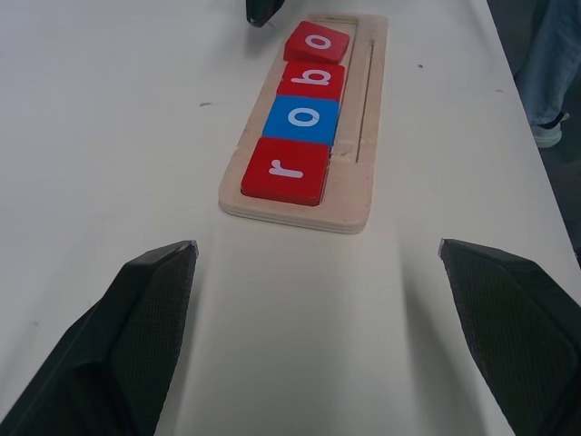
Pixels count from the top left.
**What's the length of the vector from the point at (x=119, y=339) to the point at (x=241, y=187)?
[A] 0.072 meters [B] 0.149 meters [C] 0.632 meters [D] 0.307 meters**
A

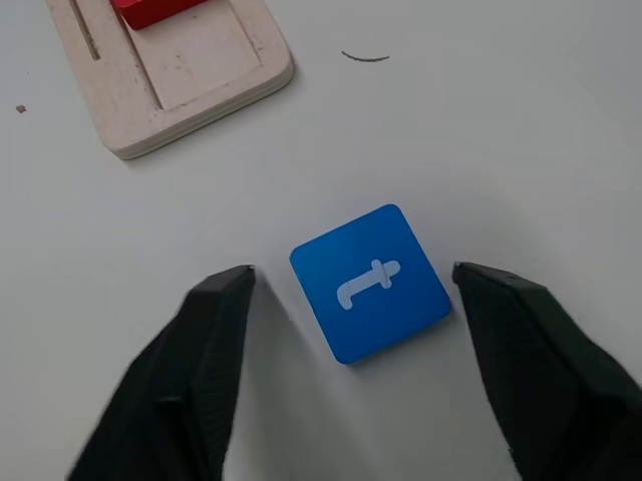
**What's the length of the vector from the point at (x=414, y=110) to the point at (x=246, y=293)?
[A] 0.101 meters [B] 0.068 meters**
B

